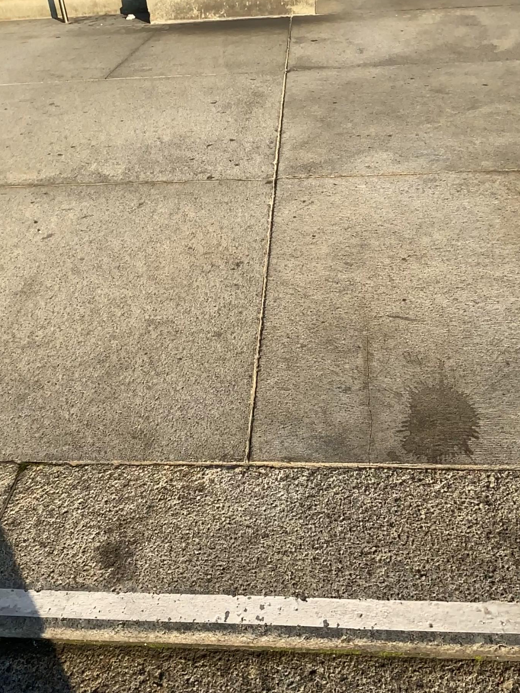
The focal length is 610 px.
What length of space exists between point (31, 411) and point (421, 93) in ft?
8.20

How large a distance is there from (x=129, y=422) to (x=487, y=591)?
791 mm

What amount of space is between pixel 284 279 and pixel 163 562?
3.06 feet

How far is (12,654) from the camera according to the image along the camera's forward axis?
1130mm

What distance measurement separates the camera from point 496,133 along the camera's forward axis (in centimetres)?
254

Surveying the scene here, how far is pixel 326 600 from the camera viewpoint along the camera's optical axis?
1.02 metres

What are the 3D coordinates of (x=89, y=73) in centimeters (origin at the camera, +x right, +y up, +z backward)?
(-105, 169, -372)

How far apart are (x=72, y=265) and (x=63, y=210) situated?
409 millimetres

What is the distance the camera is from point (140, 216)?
2.14 m

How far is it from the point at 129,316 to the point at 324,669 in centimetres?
100

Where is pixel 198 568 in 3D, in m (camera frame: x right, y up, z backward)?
(-0.11, -0.39, -1.08)

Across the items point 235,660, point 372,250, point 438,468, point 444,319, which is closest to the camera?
point 235,660

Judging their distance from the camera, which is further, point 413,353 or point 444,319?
point 444,319

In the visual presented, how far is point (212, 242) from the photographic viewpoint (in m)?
1.97

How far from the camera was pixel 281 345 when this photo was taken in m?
1.54

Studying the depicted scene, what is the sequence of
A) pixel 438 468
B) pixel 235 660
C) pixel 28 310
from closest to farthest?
pixel 235 660 < pixel 438 468 < pixel 28 310

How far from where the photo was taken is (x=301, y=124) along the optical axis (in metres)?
2.76

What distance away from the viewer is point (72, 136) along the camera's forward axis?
9.24 ft

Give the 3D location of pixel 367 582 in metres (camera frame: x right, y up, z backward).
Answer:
(0.18, -0.40, -1.04)

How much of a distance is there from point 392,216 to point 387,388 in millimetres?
842

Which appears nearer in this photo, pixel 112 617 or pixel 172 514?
pixel 112 617

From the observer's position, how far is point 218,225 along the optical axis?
2055 mm

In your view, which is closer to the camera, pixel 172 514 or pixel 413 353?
pixel 172 514
